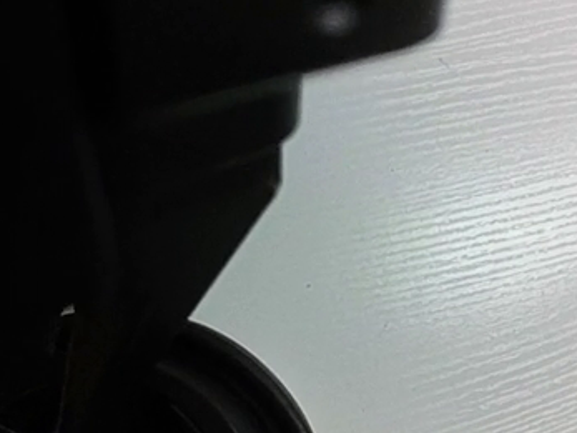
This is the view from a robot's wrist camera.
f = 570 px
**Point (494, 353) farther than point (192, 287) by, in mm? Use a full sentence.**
The additional distance from the camera to point (494, 353), beyond point (192, 287), is 135 millimeters.

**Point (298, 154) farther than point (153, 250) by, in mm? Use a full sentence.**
The additional distance from the camera to point (298, 154), beyond point (153, 250), is 167 millimeters.

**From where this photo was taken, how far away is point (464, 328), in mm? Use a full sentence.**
Point (464, 328) has a depth from the camera of 198 millimeters.

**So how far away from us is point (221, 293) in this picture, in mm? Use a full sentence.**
The depth of point (221, 293) is 206 millimeters.

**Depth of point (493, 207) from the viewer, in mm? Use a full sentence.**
The image puts point (493, 207) at a depth of 208 millimeters.

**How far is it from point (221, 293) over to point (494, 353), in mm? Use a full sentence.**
Point (221, 293) and point (494, 353) sit about 103 millimeters from each other.

